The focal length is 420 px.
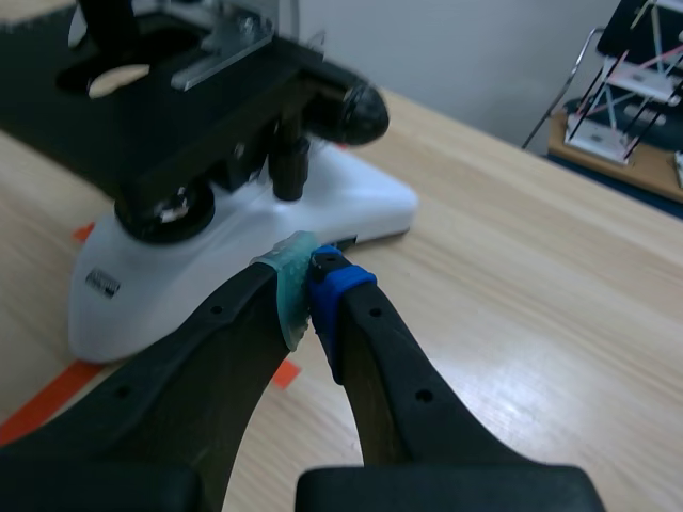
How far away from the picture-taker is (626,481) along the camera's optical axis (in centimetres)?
29.4

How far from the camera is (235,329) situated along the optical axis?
0.09 meters

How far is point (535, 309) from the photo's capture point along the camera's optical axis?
37.5 cm

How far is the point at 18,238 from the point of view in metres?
0.35

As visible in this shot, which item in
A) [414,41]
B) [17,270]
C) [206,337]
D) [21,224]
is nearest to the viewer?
[206,337]

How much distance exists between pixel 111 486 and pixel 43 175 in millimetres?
457

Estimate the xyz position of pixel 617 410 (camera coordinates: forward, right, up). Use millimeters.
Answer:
(326, 213, -124)

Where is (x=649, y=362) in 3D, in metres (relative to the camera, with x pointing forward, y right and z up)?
(0.356, 0.260, -0.094)

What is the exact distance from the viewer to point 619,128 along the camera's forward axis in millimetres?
1127

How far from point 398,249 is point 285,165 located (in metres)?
0.16

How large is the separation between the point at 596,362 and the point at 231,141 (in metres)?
0.34

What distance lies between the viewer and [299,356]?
0.32 metres

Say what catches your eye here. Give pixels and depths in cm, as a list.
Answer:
- stage (161, 118): 18.1 cm

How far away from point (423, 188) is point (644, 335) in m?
0.25

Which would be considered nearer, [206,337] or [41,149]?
[206,337]

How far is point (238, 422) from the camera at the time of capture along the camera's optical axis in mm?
95

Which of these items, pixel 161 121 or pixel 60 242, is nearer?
pixel 161 121

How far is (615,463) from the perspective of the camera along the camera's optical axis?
301 millimetres
